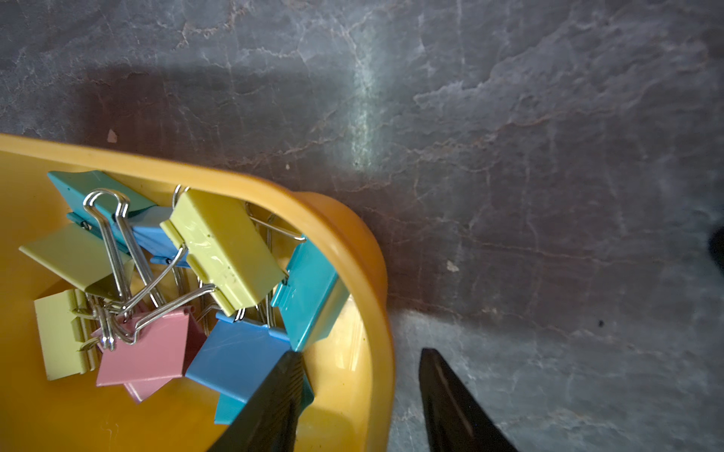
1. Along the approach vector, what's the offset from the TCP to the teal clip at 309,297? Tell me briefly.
About 1.0 inches, forward only.
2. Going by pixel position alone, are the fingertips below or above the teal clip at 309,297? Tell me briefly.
The fingertips appear below the teal clip at 309,297 in the image.
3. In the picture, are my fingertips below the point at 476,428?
No.
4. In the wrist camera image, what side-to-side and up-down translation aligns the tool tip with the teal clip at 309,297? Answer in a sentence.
Move 0.9 inches to the left and 0.3 inches up to align with the teal clip at 309,297.
